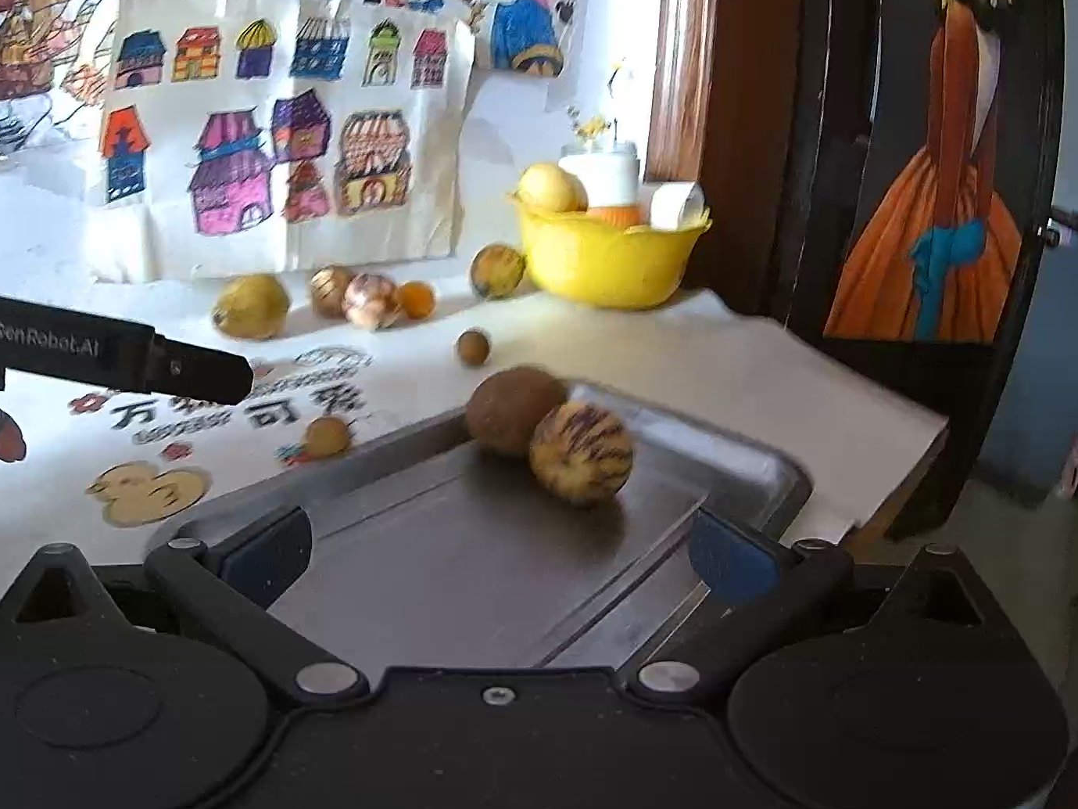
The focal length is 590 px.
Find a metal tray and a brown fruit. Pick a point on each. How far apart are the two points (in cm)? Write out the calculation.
Metal tray: at (446, 559), depth ≈ 25.3 cm
Brown fruit: at (507, 407), depth ≈ 31.6 cm
Gap across the image ≈ 7.1 cm
Depth gap = 31.6 - 25.3 = 6.3 cm
Distance = √(gap across the image² + depth gap²) = √(7.1² + 6.3²) = 9.5 cm
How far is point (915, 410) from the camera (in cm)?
42.4
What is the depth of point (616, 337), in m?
0.513
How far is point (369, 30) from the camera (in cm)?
46.9
